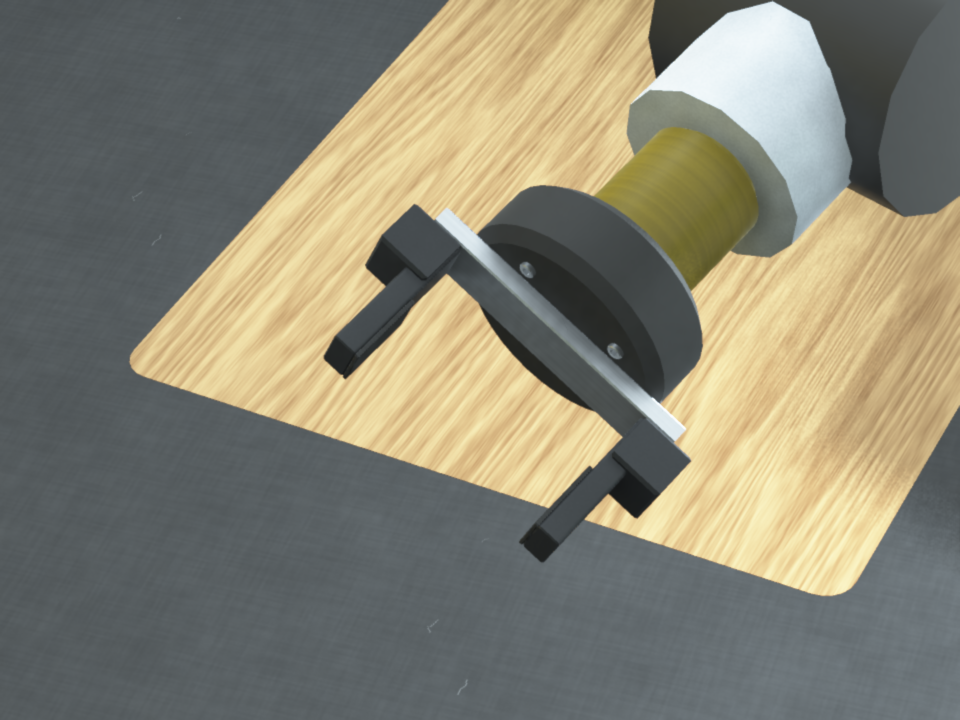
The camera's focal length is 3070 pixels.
What's the z-distance of the surface at <567, 371> from the camera? -> In this image, the depth of the surface at <567, 371> is roughly 0.89 m.
I'd like to know how much farther the surface at <1, 19> is than the surface at <265, 355> from where the camera is. -> From the viewpoint, the surface at <1, 19> is farther than the surface at <265, 355> by approximately 0.22 m.
Along the optical axis, what's the offset from the surface at <697, 188> to the surface at <547, 486>? -> The depth of the surface at <547, 486> exceeds that of the surface at <697, 188> by 0.49 m.
Is it more than 0.9 m from the camera to the surface at <540, 661>? -> Yes.
